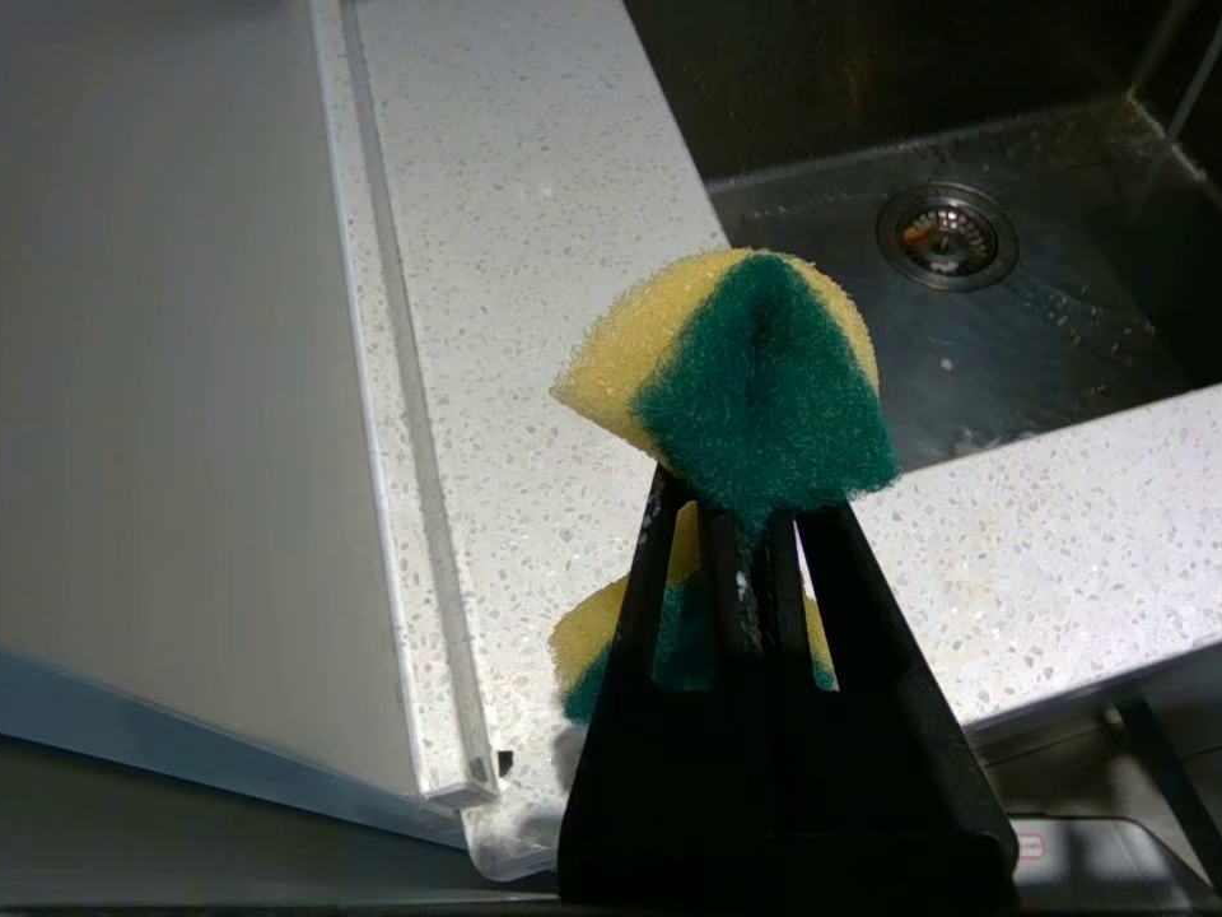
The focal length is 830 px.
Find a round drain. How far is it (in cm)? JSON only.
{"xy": [948, 243], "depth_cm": 69.6}
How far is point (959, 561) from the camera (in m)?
0.316
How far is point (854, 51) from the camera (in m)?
0.648
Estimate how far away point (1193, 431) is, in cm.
34.2
